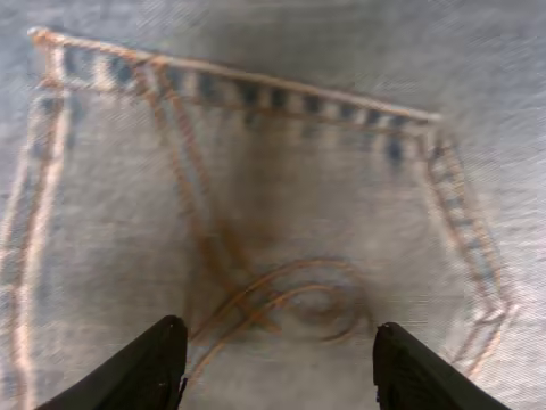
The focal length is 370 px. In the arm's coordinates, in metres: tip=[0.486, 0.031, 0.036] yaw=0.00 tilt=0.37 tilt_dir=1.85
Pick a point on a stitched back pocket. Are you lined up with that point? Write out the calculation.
Stitched back pocket: pixel (258, 216)
Going straight down, the gripper lands at: (281, 327)
Offset right in the image ≈ -0.007 m
Offset up in the image ≈ 0.030 m
Image right, in the arm's axes = (cos(yaw), sin(yaw)) = (cos(0.00), sin(0.00)) = (1.000, 0.000)
Image up, in the arm's axes = (-sin(yaw), cos(yaw)) = (0.000, 1.000)
Move = offset right × image right + offset up × image up = -0.007 × (1.000, 0.000) + 0.030 × (0.000, 1.000) = (-0.007, 0.030) m
Target = tip + move = (0.486, 0.031) + (-0.007, 0.030) = (0.479, 0.061) m
Length of the move = √((-0.007)² + 0.030²) = 0.031 m
Lined up (within 0.02 m)? 0.031 ≥ 0.02, so no
